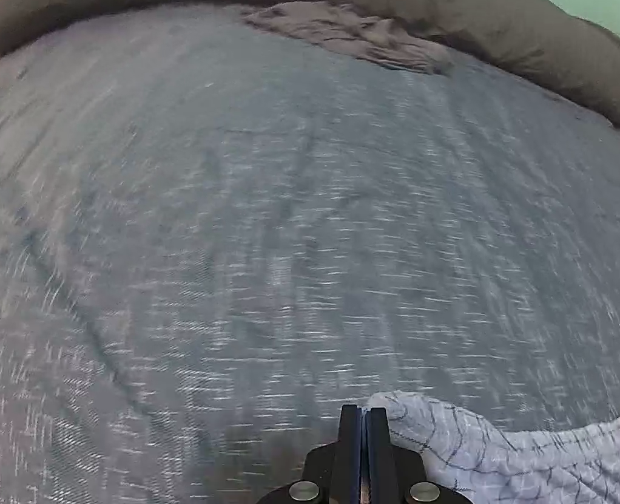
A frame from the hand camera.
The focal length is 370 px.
Prompt: Say whether the point at 503,19 is located less than 30 cm from the camera that shot this. Answer yes or no.
Response: no

Prompt: in the picture how much farther away the point at 351,5 is than the point at 607,460
(Unit: cm)
Response: 34.8 cm

Prompt: Do you think the point at 110,419 or the point at 59,149 is closer to the camera?
Response: the point at 110,419

Prompt: how far the point at 59,149 from the point at 110,419
(Unit: cm)
Response: 22.6 cm

